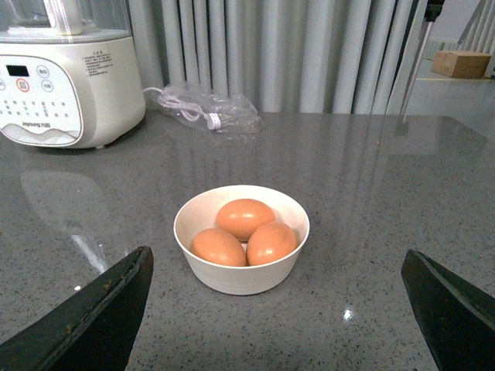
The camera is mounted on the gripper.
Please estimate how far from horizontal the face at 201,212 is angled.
66 deg
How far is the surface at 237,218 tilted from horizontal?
42 deg
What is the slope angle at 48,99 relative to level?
88 deg
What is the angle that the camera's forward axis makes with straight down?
60 deg
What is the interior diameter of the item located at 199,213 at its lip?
11 centimeters
